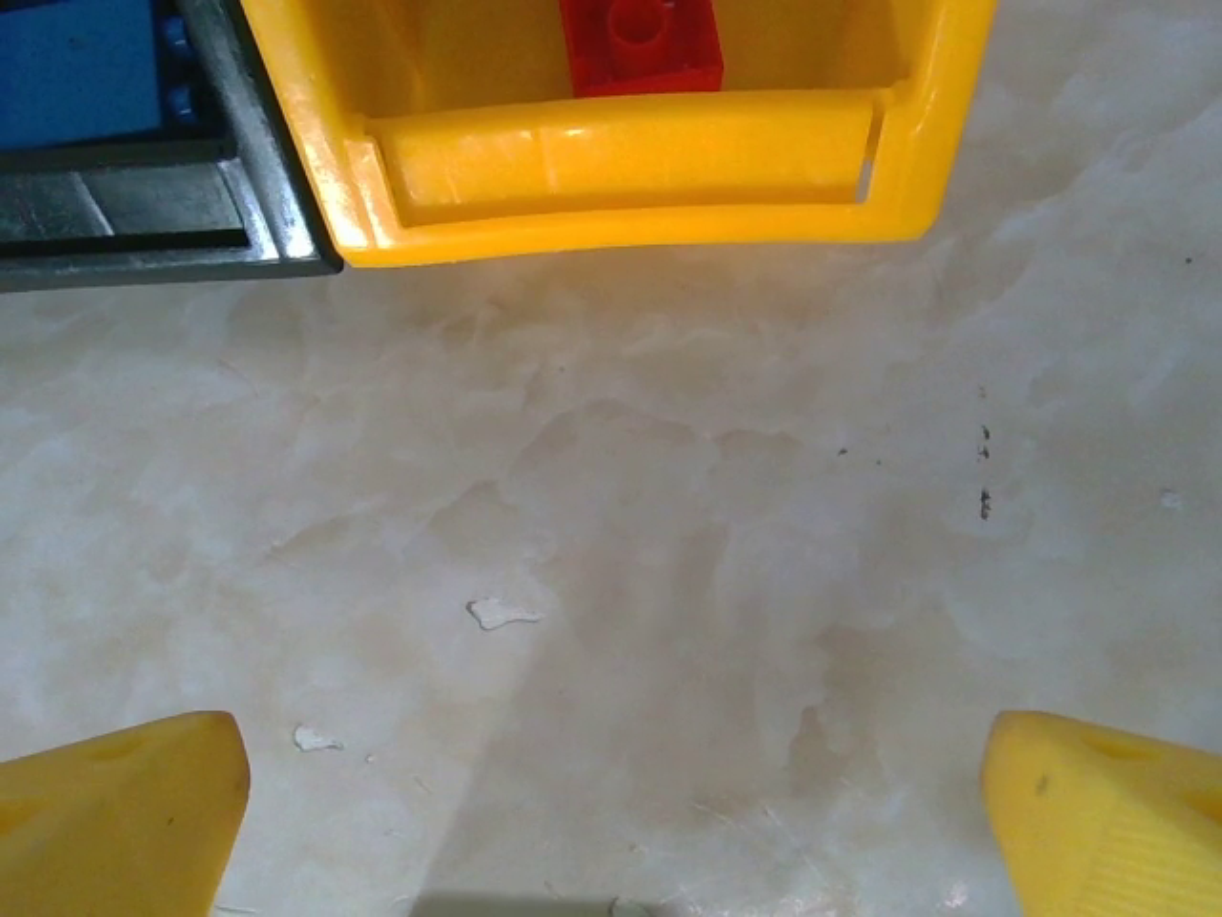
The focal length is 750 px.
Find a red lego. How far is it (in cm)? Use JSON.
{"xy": [640, 44], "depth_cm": 15.6}
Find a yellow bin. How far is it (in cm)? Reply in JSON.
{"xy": [632, 163], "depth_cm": 13.9}
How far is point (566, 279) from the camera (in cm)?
18.0
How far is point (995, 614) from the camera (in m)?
0.166
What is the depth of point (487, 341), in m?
0.180
